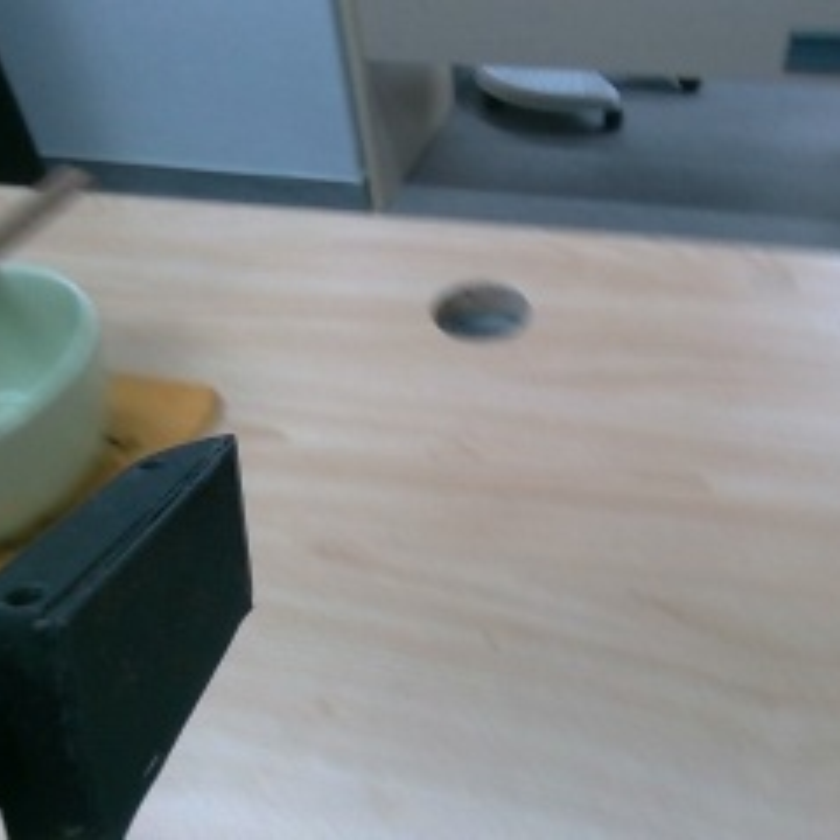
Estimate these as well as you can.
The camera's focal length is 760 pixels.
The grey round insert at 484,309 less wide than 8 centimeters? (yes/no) yes
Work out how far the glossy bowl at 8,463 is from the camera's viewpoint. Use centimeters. Roughly 24.4 centimeters.
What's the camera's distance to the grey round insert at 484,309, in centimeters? It's roughly 39.2 centimeters from the lens.
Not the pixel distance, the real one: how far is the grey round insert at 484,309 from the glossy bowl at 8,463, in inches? They're about 8.8 inches apart.
